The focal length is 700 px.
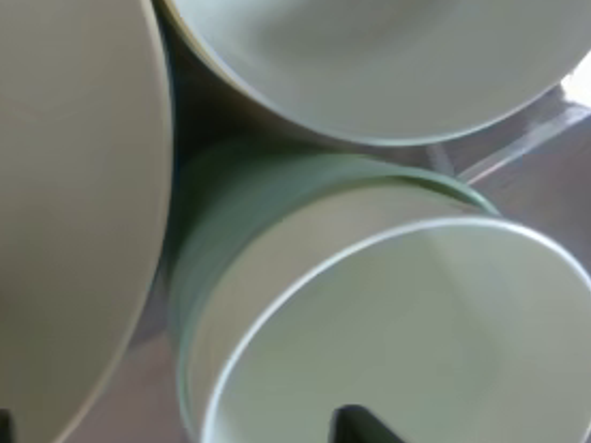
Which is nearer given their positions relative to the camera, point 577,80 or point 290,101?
point 290,101

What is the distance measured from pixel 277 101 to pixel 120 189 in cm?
4.1

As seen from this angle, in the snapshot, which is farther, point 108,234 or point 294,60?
point 294,60

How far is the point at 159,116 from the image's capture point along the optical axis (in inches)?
5.73

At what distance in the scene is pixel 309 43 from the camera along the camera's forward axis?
0.186 m

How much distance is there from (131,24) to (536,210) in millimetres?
178

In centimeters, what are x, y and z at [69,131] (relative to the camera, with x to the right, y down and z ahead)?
(-5.4, -2.2, 16.1)

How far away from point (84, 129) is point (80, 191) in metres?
0.015

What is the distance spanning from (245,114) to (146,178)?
0.226ft

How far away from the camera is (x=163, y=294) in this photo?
22.7 cm

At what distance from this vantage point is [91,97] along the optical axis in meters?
0.154

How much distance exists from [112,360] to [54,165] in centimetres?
5.0

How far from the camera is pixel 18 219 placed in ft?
0.568

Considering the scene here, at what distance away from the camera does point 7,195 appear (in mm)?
173

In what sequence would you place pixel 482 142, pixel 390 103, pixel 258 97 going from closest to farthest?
pixel 258 97 < pixel 390 103 < pixel 482 142

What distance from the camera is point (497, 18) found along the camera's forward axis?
0.599ft

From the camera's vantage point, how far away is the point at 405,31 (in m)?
0.192

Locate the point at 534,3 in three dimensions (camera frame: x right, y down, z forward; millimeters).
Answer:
(57, -53, 177)

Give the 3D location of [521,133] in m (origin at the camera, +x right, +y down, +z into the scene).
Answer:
(0.076, -0.031, 0.253)

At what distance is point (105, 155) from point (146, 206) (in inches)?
0.65

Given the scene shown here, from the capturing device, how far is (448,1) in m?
0.192

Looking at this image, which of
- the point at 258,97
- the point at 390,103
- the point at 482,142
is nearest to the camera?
the point at 258,97
